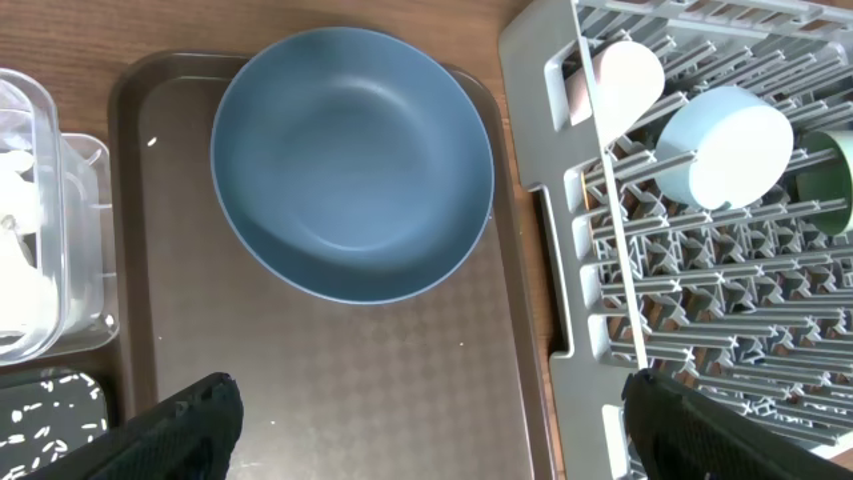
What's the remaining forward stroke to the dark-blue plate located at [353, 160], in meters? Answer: 0.273 m along the approach axis.
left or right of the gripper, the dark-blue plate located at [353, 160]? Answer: Left, as far as I can tell.
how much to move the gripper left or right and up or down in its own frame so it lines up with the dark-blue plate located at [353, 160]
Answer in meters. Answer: It's 0.061 m left and 0.024 m down.
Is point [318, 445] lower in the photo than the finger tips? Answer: Yes.
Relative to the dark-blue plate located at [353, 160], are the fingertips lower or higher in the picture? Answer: In the picture, the fingertips appear lower than the dark-blue plate located at [353, 160].
